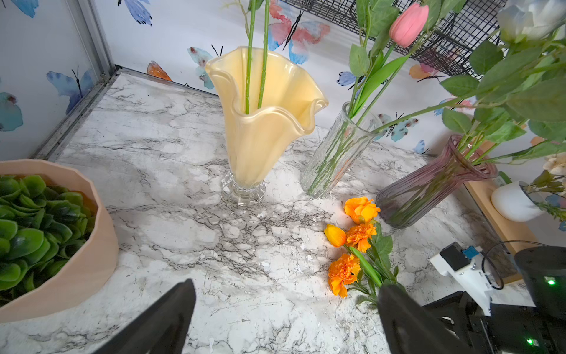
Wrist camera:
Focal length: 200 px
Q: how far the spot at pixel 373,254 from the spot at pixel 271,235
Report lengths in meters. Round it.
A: 0.20 m
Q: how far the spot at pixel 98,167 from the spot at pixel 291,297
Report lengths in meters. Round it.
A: 0.38 m
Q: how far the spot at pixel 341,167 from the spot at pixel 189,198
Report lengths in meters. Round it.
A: 0.28 m
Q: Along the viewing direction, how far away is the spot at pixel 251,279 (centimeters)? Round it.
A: 32 cm
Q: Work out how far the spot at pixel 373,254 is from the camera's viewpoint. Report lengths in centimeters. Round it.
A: 39 cm
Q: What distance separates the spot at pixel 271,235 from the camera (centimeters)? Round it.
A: 37 cm
